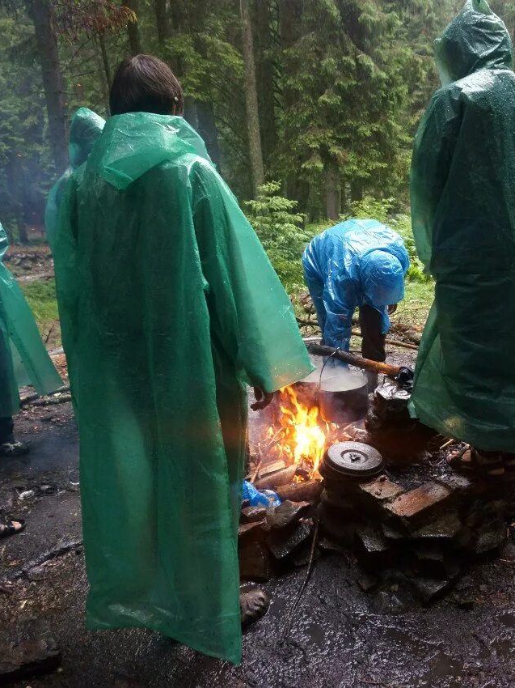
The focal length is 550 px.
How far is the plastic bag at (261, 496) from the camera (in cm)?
353.5
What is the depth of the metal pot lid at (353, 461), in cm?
325.8
